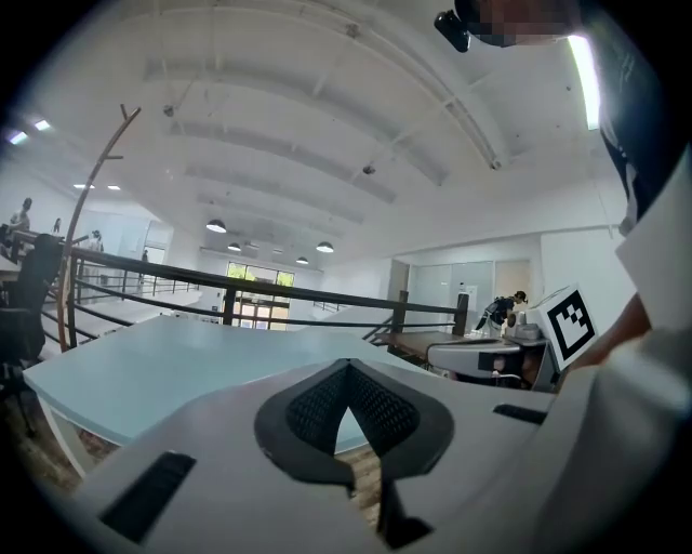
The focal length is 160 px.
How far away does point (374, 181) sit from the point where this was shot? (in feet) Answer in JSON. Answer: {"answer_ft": 11.7}
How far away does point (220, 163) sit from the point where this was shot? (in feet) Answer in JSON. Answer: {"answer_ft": 9.7}
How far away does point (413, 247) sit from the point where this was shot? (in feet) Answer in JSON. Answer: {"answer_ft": 11.4}
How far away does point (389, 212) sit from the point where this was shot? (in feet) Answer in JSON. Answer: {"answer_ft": 14.0}
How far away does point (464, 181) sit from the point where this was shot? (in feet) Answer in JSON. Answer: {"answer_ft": 8.3}
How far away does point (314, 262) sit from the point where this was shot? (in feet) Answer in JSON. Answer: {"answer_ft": 23.6}
